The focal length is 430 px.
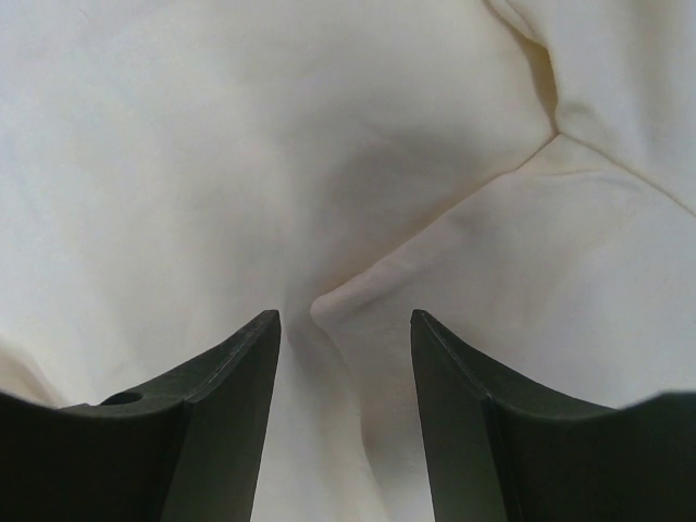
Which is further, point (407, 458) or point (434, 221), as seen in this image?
point (407, 458)

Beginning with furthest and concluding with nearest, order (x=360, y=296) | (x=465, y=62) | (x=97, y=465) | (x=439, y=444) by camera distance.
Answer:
(x=360, y=296) > (x=465, y=62) > (x=439, y=444) > (x=97, y=465)

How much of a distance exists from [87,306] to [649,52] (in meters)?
0.218

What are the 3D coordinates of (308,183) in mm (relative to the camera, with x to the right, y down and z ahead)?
(-14, -29, 149)

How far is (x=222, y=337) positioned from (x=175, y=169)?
0.067 meters

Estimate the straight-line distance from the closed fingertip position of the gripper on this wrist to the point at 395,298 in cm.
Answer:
2.0

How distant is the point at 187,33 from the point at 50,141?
6.8cm

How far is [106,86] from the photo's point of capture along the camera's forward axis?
0.493 ft

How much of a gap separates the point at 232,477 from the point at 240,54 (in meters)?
0.127

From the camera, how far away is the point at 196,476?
0.224 ft

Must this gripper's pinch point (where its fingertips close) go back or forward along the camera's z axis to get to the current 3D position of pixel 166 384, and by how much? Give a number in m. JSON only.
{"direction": "back", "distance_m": 0.066}

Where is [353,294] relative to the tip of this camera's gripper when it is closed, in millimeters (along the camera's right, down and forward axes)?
(3, -9, 6)

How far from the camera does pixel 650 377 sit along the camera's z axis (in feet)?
0.489

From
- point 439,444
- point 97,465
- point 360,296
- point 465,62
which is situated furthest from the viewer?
point 360,296

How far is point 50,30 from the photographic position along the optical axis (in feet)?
0.485

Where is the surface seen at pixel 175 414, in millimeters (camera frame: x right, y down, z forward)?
(-25, 22, 61)

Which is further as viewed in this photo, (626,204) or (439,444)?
(626,204)

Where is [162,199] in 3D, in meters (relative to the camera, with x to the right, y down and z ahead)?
(-0.069, -0.025, 0.159)

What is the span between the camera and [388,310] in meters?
0.153

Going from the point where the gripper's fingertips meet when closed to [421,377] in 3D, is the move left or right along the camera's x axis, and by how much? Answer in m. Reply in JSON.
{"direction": "right", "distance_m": 0.023}

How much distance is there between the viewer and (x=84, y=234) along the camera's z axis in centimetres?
16.6

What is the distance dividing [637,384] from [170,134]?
0.620ft

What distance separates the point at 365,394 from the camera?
16.3 centimetres

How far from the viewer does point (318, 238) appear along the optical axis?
154mm

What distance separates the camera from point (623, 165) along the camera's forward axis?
0.437ft
